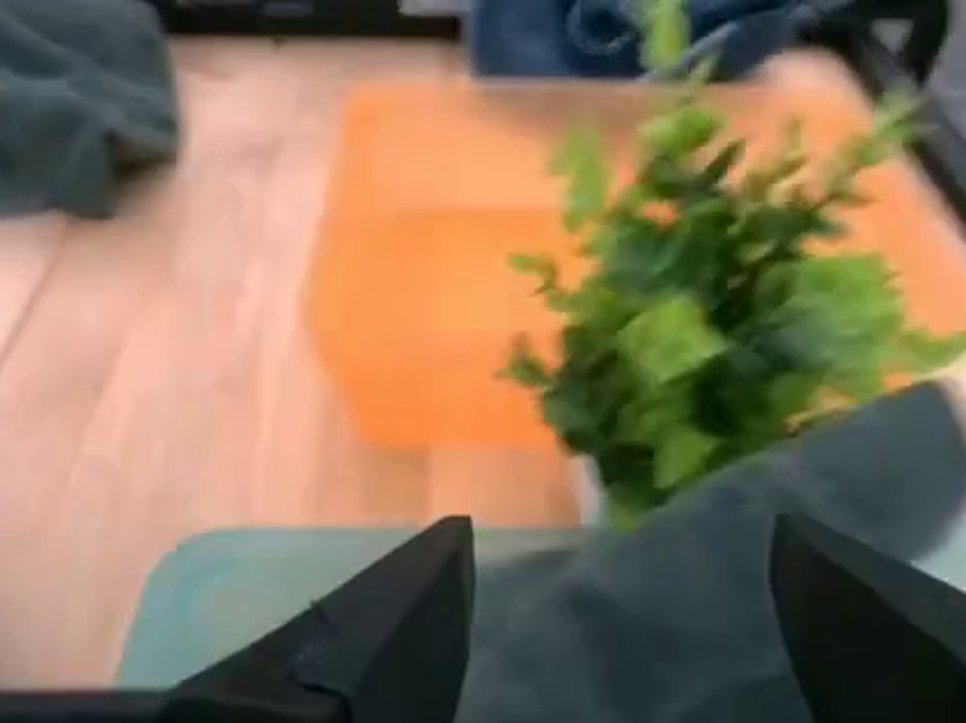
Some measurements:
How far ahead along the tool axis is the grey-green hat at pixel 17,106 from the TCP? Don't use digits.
thirty-one centimetres
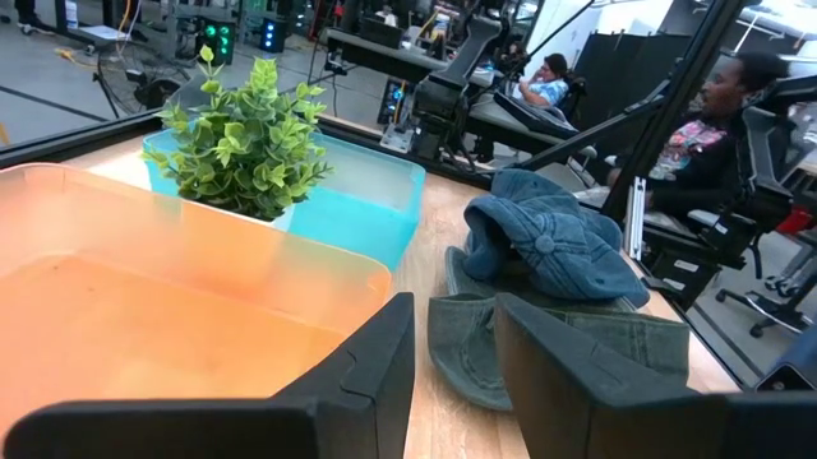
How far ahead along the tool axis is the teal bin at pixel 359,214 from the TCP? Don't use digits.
twenty-four centimetres
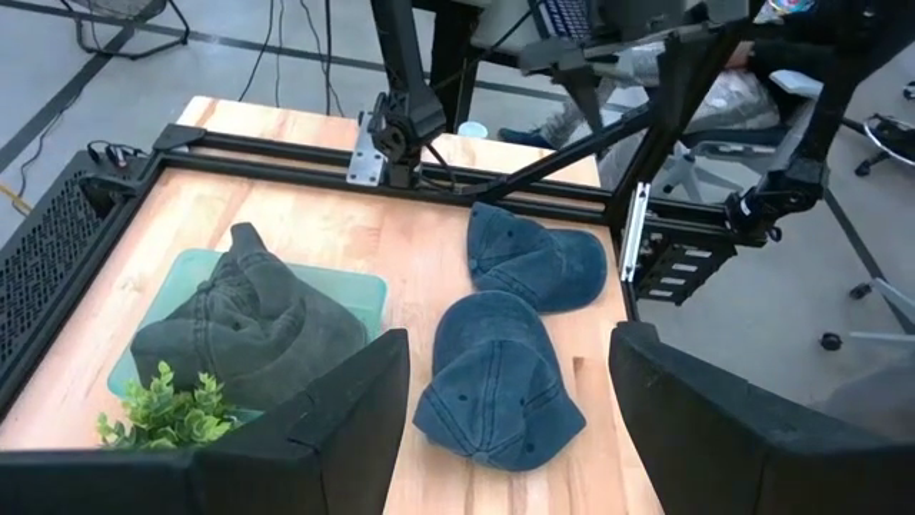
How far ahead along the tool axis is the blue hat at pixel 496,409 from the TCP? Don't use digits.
thirty centimetres
